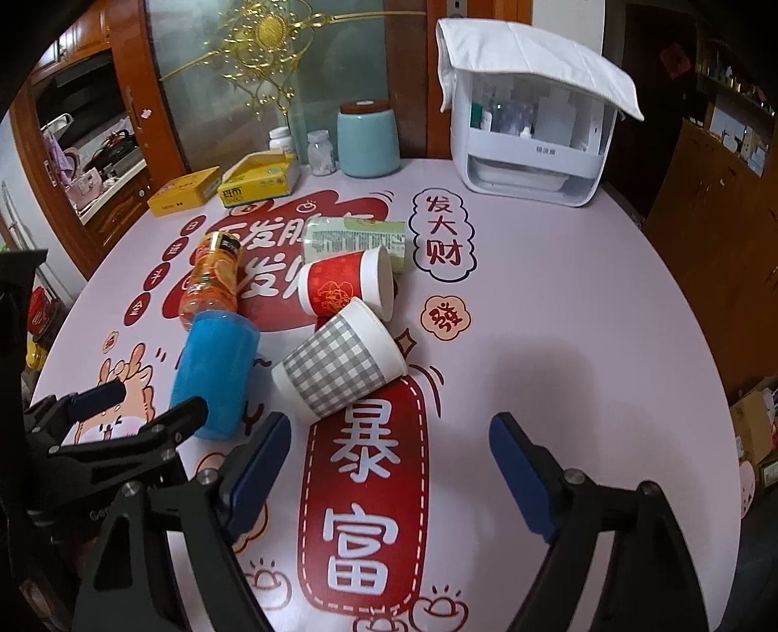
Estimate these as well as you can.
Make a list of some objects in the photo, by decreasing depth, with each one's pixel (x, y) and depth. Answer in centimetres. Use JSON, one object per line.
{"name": "clear glass jar", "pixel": [320, 152], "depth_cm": 46.1}
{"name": "yellow box", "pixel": [189, 191], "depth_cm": 45.2}
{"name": "white plastic bottle", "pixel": [280, 137], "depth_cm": 44.7}
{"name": "teal canister", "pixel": [368, 144], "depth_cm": 41.9}
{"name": "yellow box", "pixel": [262, 175], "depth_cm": 41.9}
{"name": "orange juice bottle", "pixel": [212, 285], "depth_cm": 25.3}
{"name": "red paper cup", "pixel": [326, 287], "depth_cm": 24.9}
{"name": "blue plastic cup", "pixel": [218, 356], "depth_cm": 20.9}
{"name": "gray checkered paper cup", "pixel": [353, 355], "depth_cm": 19.8}

